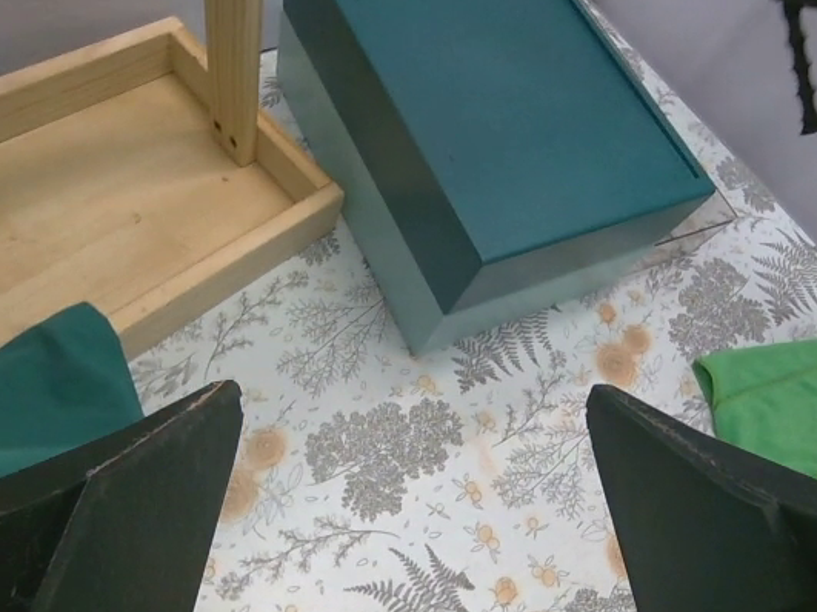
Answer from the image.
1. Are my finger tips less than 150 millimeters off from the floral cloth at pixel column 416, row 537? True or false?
False
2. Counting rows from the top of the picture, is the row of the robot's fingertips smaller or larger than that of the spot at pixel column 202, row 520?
Smaller
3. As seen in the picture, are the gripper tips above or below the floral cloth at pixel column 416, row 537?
Above
